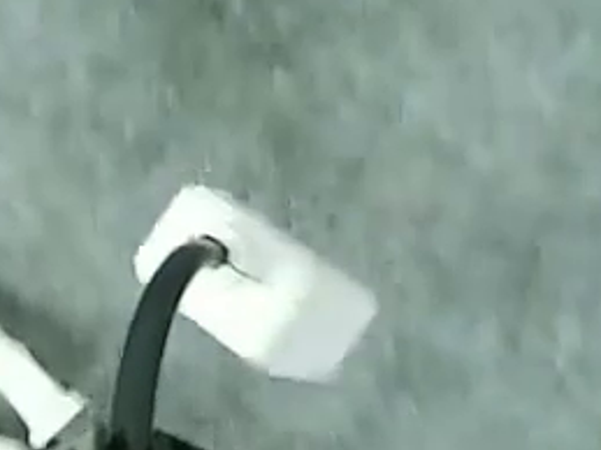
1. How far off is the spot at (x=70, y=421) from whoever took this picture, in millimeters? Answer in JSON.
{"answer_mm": 219}
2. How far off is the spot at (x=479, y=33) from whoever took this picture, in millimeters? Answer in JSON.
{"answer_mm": 230}
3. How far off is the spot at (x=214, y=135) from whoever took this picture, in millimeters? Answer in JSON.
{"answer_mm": 228}
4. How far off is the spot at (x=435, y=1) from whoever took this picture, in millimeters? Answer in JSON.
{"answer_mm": 228}
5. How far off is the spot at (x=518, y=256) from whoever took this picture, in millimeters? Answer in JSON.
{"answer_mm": 237}
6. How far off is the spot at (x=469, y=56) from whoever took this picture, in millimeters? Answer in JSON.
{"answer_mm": 231}
